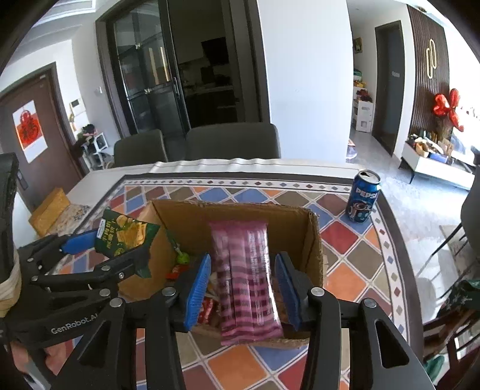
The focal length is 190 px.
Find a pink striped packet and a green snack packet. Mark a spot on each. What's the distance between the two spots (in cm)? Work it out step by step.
Pink striped packet: at (249, 313), depth: about 10.3 cm
Green snack packet: at (119, 233), depth: about 14.8 cm
Gap across the image: about 12.9 cm
Depth gap = 14.8 - 10.3 = 4.5 cm
Total distance = sqrt(gap across the image^2 + depth gap^2) = sqrt(12.9^2 + 4.5^2) = 13.7 cm
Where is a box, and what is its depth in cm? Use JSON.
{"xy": [292, 230], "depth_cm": 23.4}
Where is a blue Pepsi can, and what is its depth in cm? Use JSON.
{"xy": [365, 188], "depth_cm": 30.5}
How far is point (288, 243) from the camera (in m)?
0.253
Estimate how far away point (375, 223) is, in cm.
35.2
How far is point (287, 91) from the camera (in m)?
1.044
